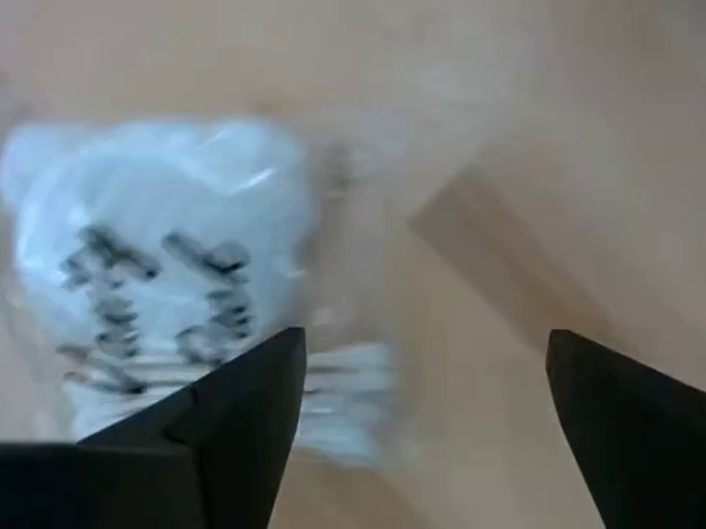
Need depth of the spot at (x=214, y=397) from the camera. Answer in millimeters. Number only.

72

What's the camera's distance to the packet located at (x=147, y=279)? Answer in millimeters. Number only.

112

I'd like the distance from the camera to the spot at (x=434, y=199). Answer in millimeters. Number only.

127

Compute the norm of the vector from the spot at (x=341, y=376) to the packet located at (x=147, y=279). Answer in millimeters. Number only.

54

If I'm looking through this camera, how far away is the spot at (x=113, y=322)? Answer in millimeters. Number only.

114

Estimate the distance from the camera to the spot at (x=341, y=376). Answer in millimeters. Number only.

129

